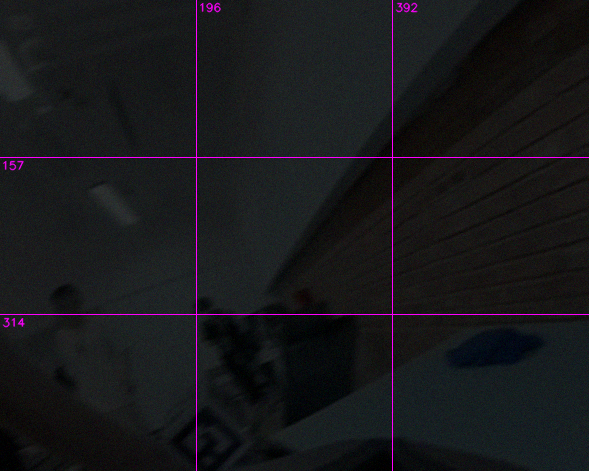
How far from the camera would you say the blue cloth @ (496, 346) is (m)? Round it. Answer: 0.5 meters
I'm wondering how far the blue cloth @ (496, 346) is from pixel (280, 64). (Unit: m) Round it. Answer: 1.5 meters
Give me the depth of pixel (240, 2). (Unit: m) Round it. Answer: 1.8 meters
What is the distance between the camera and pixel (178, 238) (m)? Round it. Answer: 4.9 meters
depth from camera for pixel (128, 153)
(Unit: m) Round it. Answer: 3.3 meters
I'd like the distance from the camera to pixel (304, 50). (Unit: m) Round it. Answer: 1.2 meters
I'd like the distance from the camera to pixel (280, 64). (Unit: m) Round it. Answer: 1.5 meters
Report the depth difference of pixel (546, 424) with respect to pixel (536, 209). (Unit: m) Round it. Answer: -0.3 meters
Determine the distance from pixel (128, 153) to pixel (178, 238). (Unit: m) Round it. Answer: 1.9 meters
